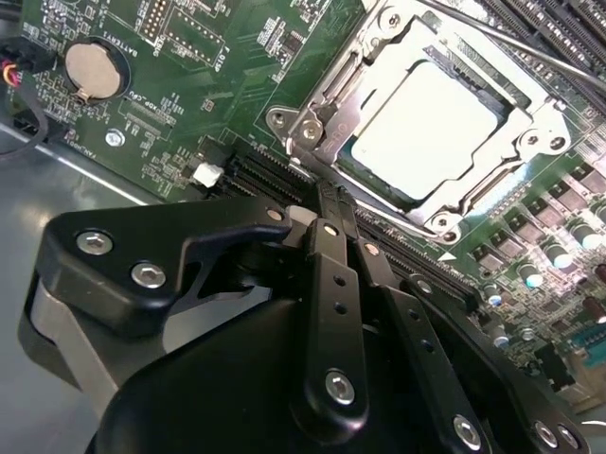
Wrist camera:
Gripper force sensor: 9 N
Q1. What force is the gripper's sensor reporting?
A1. The gripper's force sensor reports 9 N.

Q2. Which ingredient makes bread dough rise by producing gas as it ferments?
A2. Yeast

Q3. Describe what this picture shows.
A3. A black robotic gripper reaches over a green computer motherboard, near a processor seated in a metal-framed socket.

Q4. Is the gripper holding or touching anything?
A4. Nothing clearly visible in its grip

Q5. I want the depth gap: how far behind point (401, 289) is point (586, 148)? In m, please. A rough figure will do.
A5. Just about 0.03 m.

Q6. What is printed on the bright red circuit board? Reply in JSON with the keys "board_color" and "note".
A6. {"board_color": "green", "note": "The circuit board is green, not red; it has small white markings printed on it."}

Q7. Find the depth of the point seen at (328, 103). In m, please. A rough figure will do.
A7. The depth is 0.14 m.

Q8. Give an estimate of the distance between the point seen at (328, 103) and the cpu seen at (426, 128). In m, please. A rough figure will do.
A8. Estimated: 0.04 m.

